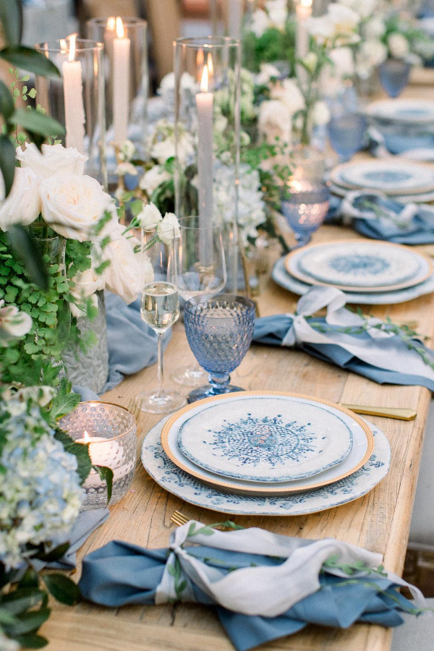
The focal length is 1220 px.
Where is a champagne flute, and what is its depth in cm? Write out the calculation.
Pixel: (160, 307)
Endpoints: (160, 222), (161, 413)
Size in the image = sqrt((161 - 160)^2 + (413 - 222)^2) = 191 px
Real size ≈ 25.2 cm
Depth = focal length * real size / size in the image = 1220 * 25.2 / 191 = 161.0 cm
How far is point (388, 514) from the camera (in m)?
1.408
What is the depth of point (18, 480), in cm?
118.8
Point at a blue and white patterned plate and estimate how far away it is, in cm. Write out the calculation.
Pixel: (263, 505)
Endpoints: (146, 470), (374, 485)
Size in the image = sqrt((374 - 146)^2 + (485 - 470)^2) = 228 px
Real size ≈ 26.5 cm
Depth = focal length * real size / size in the image = 1220 * 26.5 / 228 = 141.8 cm
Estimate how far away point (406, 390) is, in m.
1.698
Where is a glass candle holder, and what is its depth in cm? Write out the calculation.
Pixel: (209, 139)
Endpoints: (205, 39), (231, 291)
Size in the image = sqrt((231 - 205)^2 + (291 - 39)^2) = 253 px
Real size ≈ 39.5 cm
Depth = focal length * real size / size in the image = 1220 * 39.5 / 253 = 190.5 cm
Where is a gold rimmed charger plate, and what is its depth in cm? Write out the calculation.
Pixel: (251, 485)
Endpoints: (164, 450), (371, 453)
Size in the image = sqrt((371 - 164)^2 + (453 - 450)^2) = 207 px
Real size ≈ 24.0 cm
Depth = focal length * real size / size in the image = 1220 * 24.0 / 207 = 141.4 cm
